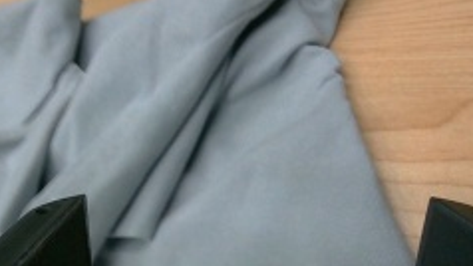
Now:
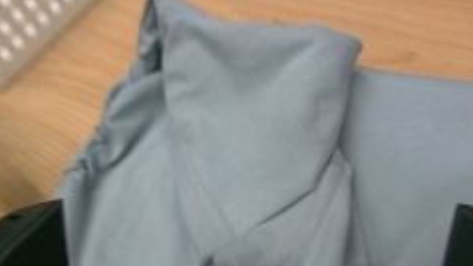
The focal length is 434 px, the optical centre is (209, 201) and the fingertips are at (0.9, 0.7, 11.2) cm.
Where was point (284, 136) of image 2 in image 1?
[32, 67]
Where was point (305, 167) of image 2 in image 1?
[44, 79]
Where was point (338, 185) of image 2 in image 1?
[70, 82]
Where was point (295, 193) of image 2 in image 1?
[40, 98]
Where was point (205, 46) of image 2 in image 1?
out of view
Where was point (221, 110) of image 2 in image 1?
[2, 74]
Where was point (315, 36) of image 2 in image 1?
out of view
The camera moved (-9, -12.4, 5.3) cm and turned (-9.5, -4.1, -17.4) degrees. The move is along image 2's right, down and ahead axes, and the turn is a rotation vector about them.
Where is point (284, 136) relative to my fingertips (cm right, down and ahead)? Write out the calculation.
Same point in image 1: (32, 67)
Lens distortion: small
Corrected for the turn = (32, 67) rotated by (9.5, 4.1, 17.4) degrees = (116, -58)
Parallax in y = -58 − 136 = -194 px
Pixels from centre = -58 − 201 = -259 px
Depth = (focal length × move down − pixels from centre × move ahead) / parallax = (434 × (-12.4) − (-259) × 5.3) / (-194) = (-5381.6 − (-1372.7)) / (-194) = -4008.9 / (-194) = 20.7 cm
Right of the camera = (x − centre x) × depth / focal length = (284 − 209) × 20.7 / 434 = 3.6 cm
Down from the camera = (y − centre y) × depth / focal length = (136 − 201) × 20.7 / 434 = -3.1 cm
Offset = (right, down, depth) − fingertips = (3.6, -3.1, 20.7) − (0.9, 0.7, 11.2) = (2.7, -3.8, 9.5) cm
Between the fingers? no
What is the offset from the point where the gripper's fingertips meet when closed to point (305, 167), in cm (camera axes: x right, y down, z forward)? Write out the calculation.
Same point in image 1: (44, 79)
Lens distortion: small
Corrected for the turn = (44, 79) rotated by (9.5, 4.1, 17.4) degrees = (125, -41)
Parallax in y = -41 − 167 = -208 px
Pixels from centre = -41 − 201 = -242 px
Depth = (focal length × move down − pixels from centre × move ahead) / parallax = (434 × (-12.4) − (-242) × 5.3) / (-208) = (-5381.6 − (-1282.6)) / (-208) = -4099 / (-208) = 19.7 cm
Right of the camera = (x − centre x) × depth / focal length = (305 − 209) × 19.7 / 434 = 4.4 cm
Down from the camera = (y − centre y) × depth / focal length = (167 − 201) × 19.7 / 434 = -1.5 cm
Offset = (right, down, depth) − fingertips = (4.4, -1.5, 19.7) − (0.9, 0.7, 11.2) = (3.5, -2.2, 8.5) cm
Between the fingers? no
